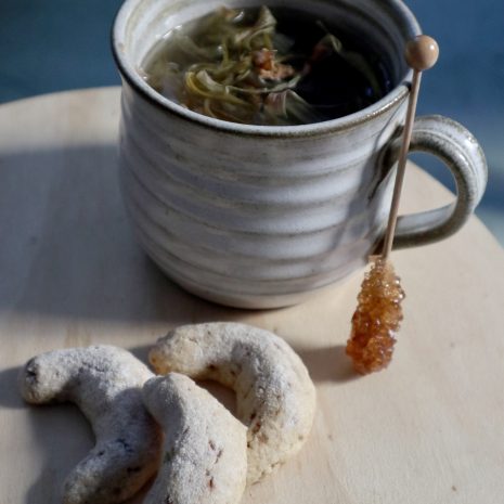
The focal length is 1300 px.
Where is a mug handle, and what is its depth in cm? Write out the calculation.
Location: (461, 170)
Edge pixels: (430, 242), (453, 120)
Size in the image = √((453 - 430)² + (242 - 120)²) = 124 px
Physical size ≈ 3.9 cm
Depth = focal length × physical size / size in the image = 1300 × 3.9 / 124 = 40.9 cm
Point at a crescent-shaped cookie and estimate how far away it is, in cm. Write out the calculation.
Location: (252, 383)
Edge pixels: (182, 326), (306, 439)
Size in the image = √((306 - 182)² + (439 - 326)²) = 168 px
Physical size ≈ 5.2 cm
Depth = focal length × physical size / size in the image = 1300 × 5.2 / 168 = 40.2 cm
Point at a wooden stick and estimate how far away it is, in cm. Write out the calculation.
Location: (418, 63)
Edge pixels: (384, 258), (425, 35)
Size in the image = √((425 - 384)² + (258 - 35)²) = 227 px
Physical size ≈ 6.7 cm
Depth = focal length × physical size / size in the image = 1300 × 6.7 / 227 = 38.4 cm
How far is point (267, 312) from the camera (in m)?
0.446
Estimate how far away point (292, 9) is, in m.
0.454
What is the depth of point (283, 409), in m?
0.394
